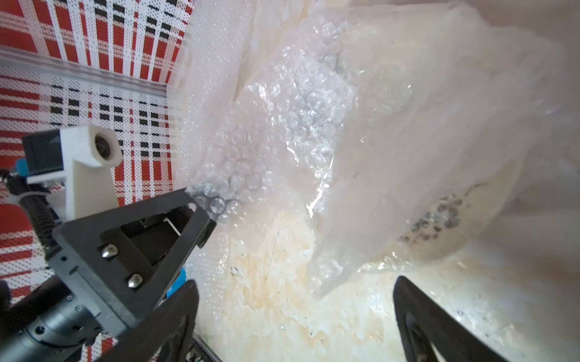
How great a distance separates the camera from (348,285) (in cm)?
16.8

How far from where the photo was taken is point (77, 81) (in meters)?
0.631

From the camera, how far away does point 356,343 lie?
0.163 metres

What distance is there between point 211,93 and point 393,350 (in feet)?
1.401

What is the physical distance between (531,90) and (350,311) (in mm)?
171

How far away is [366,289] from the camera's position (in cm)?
15.7

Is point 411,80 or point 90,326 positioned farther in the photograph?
point 90,326

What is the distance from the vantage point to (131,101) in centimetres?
71.7

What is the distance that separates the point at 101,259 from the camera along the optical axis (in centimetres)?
11.3

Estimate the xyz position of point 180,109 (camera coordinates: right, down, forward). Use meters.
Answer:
(-0.315, -0.180, 0.575)

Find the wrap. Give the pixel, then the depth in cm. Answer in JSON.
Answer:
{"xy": [345, 125], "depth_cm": 13.3}

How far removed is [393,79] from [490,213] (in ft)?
0.280

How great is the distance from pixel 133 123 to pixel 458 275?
0.906 metres

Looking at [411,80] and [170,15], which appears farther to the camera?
[170,15]

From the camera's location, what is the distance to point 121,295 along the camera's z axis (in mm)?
112

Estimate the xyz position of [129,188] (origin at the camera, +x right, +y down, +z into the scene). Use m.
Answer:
(-0.534, 0.034, 0.668)

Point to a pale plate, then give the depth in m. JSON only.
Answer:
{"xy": [455, 231], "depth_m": 0.116}

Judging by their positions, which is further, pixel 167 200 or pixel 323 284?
pixel 323 284

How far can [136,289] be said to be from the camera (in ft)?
0.386
